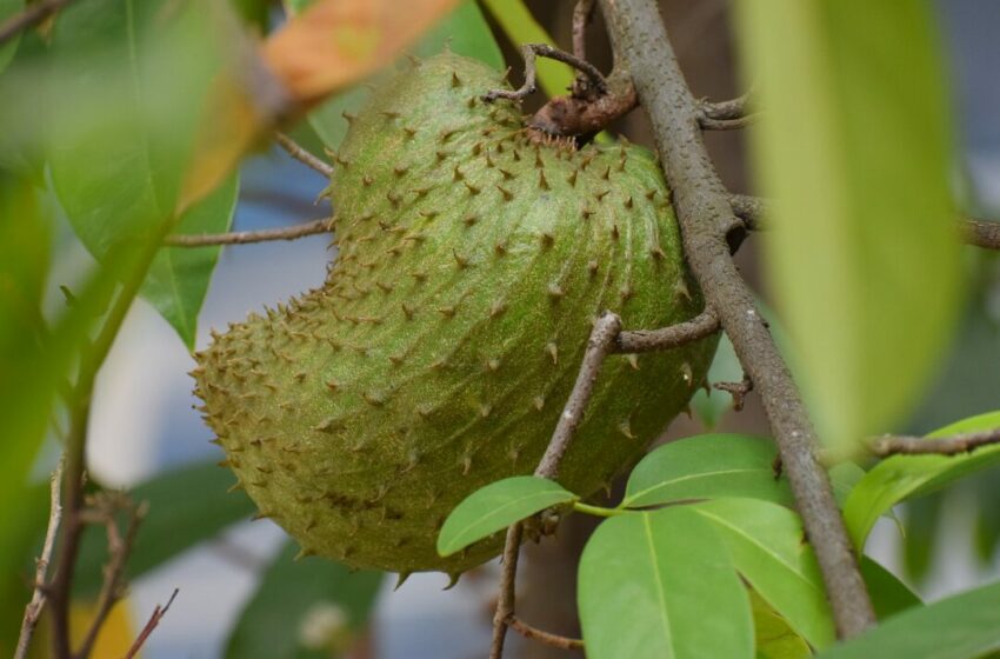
I need the actual distance from the green spiny fruit at <453, 326> to the spot at <44, 375>, not the on-screen one. [cm] Reply in plain English.

approx 23.4 cm

The green spiny fruit at <453, 326> — depth in cm? Reply in plain English.

It's about 60.9 cm away.

quick q: the spot at <44, 375> under 20 cm from the cam? Write 1 for yes and 0 for no.

0

how far is the spot at <874, 305> from the spot at <368, 438> in real life
[cm] Reply in plain English.

Roughly 29.5 cm.

Is the gap between the camera and the spot at <368, 438> smaller than 85 cm? Write 1 for yes and 0 for no.

1

